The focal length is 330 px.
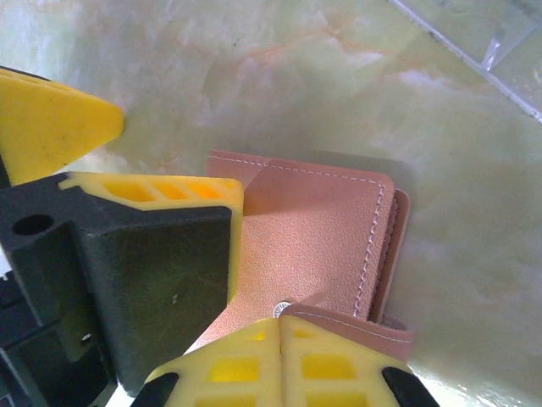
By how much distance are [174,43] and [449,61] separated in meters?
0.120

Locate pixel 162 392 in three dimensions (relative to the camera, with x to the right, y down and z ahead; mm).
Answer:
(-20, 33, 58)

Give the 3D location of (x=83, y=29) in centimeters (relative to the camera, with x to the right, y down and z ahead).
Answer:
(-11.1, -10.2, 19.1)

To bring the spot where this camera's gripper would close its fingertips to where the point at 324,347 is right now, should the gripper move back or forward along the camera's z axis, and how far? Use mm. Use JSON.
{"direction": "back", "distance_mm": 21}

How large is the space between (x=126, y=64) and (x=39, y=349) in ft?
0.502

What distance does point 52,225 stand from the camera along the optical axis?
0.060 metres

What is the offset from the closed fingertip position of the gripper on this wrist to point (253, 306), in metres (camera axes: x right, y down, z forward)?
(-0.009, 0.001, 0.028)

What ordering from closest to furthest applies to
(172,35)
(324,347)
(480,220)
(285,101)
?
(324,347)
(480,220)
(285,101)
(172,35)

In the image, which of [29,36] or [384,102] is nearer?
[384,102]

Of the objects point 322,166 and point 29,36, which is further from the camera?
point 29,36

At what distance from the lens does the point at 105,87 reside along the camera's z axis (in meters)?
0.182

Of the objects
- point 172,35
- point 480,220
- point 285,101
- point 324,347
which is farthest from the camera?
point 172,35

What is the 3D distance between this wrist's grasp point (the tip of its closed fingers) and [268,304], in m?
0.024

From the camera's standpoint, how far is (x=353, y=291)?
101 mm

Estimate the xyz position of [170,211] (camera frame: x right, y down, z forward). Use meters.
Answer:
(-0.023, 0.002, 0.075)

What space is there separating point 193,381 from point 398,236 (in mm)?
74

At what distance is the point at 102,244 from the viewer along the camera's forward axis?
0.060 metres

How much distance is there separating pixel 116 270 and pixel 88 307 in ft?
0.043

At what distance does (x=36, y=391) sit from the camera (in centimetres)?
6.9

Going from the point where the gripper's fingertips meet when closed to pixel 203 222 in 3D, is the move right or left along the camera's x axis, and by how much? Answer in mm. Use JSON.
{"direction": "left", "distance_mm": 18}

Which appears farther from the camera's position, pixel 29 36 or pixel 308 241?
pixel 29 36

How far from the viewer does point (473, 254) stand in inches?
3.82

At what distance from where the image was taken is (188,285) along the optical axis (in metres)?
0.084

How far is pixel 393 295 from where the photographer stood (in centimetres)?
10.9

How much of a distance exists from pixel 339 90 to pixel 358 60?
1.1cm

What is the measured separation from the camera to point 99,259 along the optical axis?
6.2 centimetres
